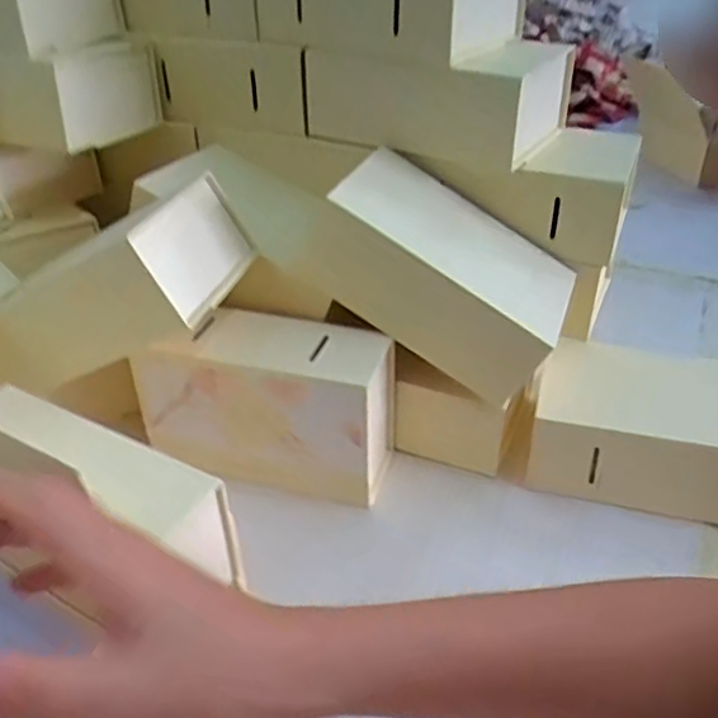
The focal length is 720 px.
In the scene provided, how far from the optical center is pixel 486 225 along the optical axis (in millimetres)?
472

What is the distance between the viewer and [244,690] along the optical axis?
0.235 m

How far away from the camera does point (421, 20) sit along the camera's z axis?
0.437 m

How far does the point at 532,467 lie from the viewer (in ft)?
1.527

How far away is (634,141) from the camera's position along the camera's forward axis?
0.482m

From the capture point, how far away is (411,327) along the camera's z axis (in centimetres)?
43.5

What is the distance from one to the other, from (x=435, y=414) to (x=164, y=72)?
1.088 feet

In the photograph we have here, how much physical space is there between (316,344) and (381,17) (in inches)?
8.24

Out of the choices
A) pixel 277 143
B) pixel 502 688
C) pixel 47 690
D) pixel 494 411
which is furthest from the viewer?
pixel 277 143

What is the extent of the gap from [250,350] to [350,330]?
6.4cm

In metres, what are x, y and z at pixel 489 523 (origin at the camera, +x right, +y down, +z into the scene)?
(0.085, 0.107, 0.473)

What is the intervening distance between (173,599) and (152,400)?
249 millimetres

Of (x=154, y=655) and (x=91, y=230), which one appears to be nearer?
(x=154, y=655)

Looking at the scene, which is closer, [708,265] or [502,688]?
[502,688]

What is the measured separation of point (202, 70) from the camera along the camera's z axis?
1.782 ft

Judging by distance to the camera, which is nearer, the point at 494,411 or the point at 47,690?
the point at 47,690

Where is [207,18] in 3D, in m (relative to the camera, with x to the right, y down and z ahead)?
(-0.111, -0.250, 0.532)

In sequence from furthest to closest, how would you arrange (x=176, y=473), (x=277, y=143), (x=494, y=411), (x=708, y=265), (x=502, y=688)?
(x=708, y=265) → (x=277, y=143) → (x=494, y=411) → (x=176, y=473) → (x=502, y=688)

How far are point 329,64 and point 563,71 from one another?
15.5cm

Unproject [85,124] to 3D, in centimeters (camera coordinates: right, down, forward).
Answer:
(-19.0, -16.2, 50.3)

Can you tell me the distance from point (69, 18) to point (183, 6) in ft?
0.266

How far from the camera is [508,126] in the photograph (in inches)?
17.14

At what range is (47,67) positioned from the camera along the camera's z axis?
470 millimetres
